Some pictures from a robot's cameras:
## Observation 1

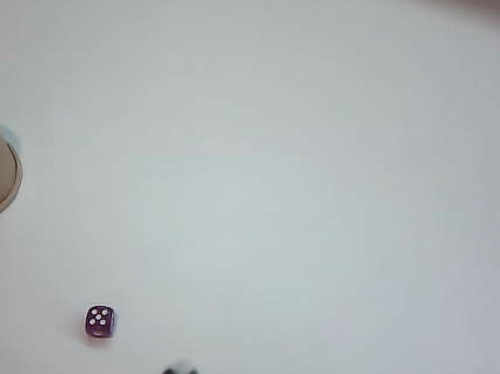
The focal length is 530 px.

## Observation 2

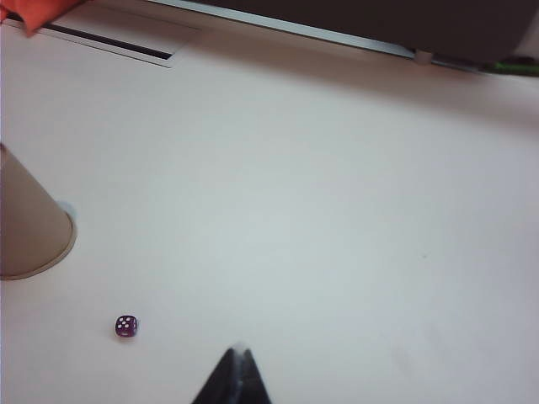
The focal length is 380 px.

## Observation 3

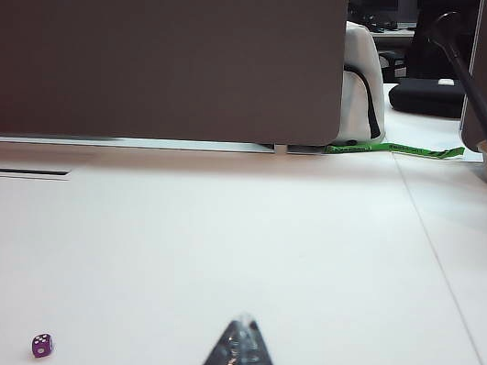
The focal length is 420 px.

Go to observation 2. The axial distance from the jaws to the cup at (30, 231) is 17.0 cm.
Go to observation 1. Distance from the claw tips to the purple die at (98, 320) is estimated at 17.7 cm.
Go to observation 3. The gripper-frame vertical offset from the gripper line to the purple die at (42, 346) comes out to 20.4 cm down.
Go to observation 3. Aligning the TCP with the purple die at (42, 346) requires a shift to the left.
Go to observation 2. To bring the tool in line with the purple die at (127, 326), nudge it left.
